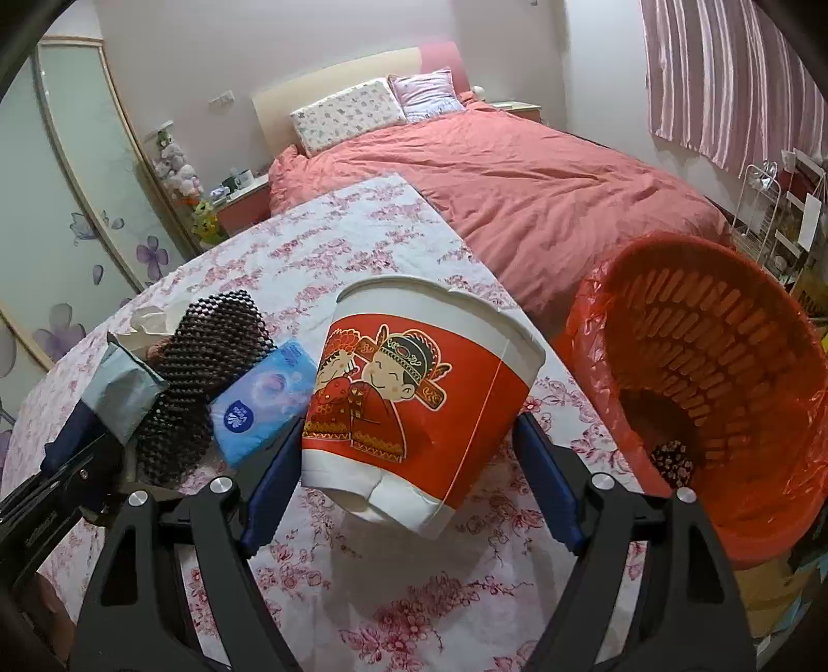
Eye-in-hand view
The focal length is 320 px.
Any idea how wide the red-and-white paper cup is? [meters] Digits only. 0.067
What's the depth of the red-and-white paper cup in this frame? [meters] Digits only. 0.094
